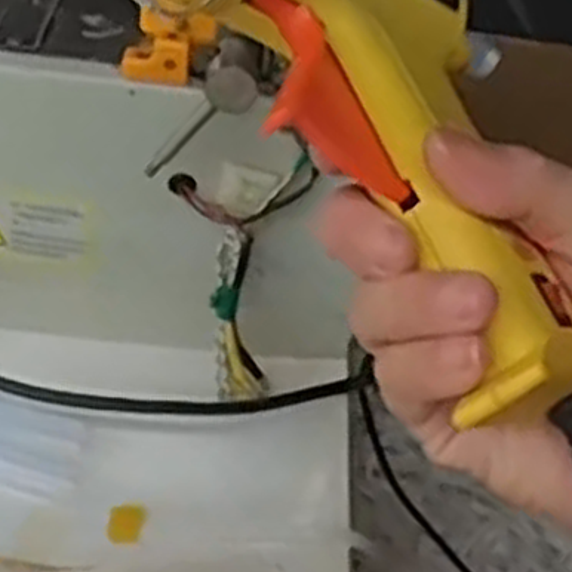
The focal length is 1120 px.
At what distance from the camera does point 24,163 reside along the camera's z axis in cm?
58.3

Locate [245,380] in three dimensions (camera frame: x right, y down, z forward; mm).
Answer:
(-23, 52, 625)

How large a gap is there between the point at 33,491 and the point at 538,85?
2.706 feet

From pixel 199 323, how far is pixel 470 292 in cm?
39.4

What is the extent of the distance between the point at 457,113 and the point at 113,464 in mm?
343

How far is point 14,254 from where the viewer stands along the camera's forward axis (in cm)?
62.1

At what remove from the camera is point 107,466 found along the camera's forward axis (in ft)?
1.91

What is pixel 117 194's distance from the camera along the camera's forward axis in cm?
58.8

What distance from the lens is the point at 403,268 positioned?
265mm

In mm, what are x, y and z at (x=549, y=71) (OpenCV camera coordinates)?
(282, -230, 1187)

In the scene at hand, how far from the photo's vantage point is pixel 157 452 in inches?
23.06

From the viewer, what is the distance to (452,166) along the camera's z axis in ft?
0.85

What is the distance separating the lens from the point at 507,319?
257 millimetres

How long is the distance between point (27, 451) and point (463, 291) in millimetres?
384

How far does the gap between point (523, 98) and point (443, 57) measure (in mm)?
967

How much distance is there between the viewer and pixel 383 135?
0.920 ft

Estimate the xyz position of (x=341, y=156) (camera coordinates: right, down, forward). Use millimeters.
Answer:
(13, -31, 264)
